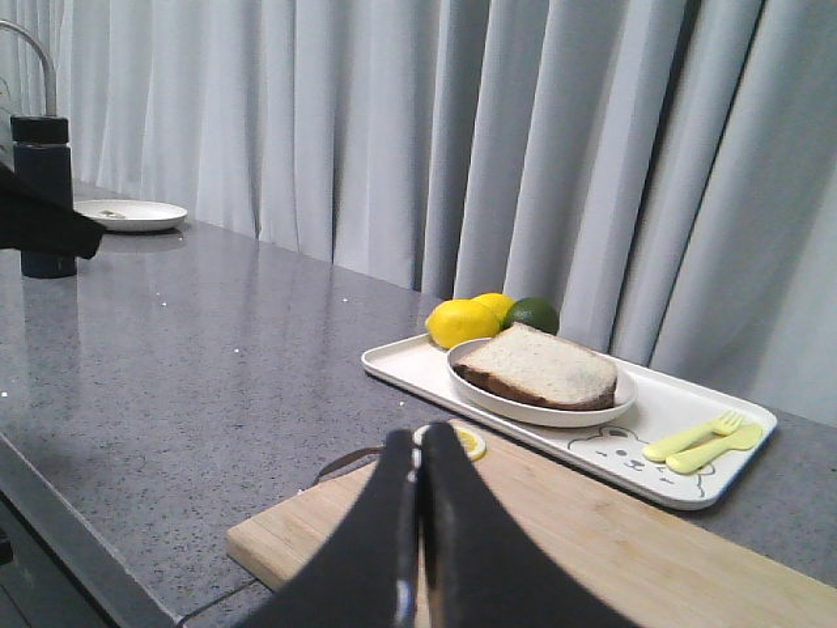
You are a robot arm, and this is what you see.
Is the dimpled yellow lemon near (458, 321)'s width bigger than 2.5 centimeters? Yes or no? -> Yes.
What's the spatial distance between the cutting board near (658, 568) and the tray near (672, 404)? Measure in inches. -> 12.5 inches.
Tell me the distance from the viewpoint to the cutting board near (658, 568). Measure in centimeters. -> 39.9 centimeters.
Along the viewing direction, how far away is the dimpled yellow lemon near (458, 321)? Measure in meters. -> 0.755 meters.
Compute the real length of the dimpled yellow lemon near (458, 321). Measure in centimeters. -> 8.0 centimeters.
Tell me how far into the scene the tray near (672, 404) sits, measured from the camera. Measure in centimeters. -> 68.7 centimeters.
